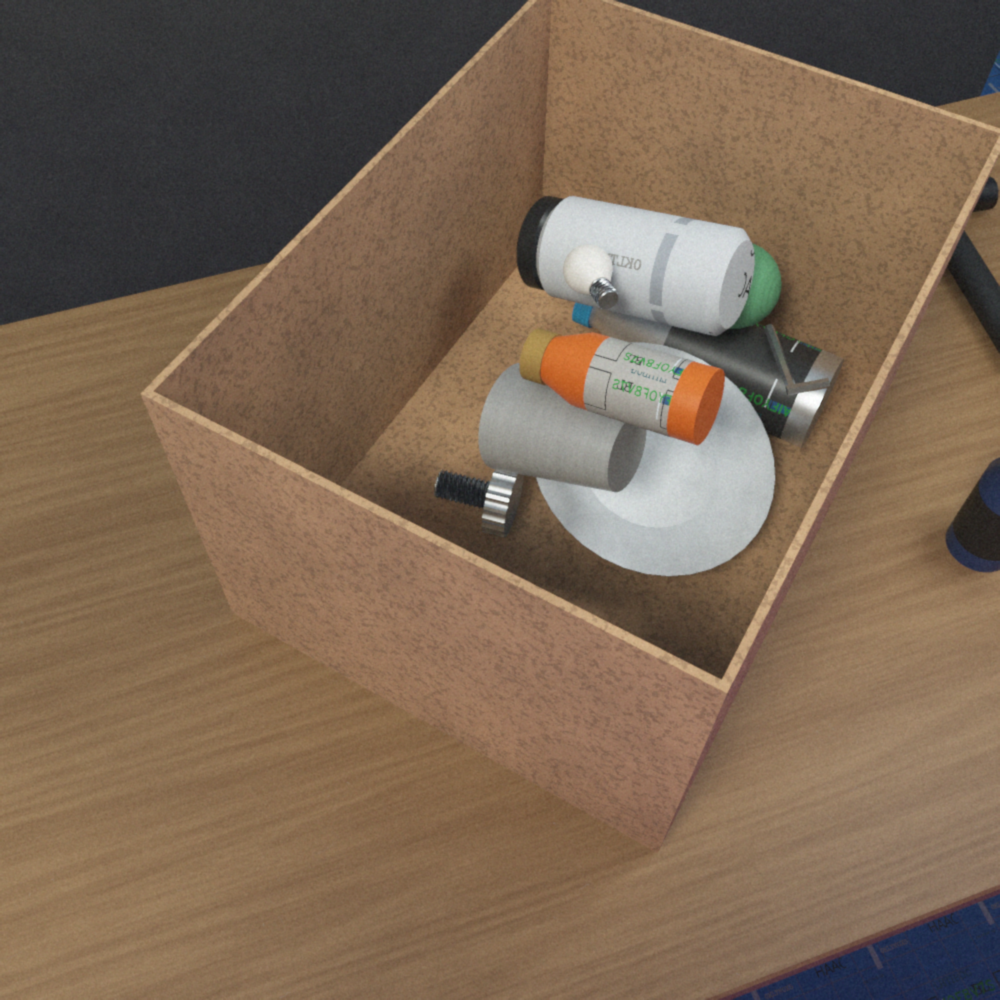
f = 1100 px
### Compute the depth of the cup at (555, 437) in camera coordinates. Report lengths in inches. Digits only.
24

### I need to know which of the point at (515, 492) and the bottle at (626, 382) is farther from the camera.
point at (515, 492)

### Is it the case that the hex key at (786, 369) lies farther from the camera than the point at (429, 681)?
Yes

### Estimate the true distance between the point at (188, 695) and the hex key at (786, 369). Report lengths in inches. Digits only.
17

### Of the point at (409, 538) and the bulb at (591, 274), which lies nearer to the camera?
point at (409, 538)

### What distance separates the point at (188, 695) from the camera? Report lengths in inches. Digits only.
26

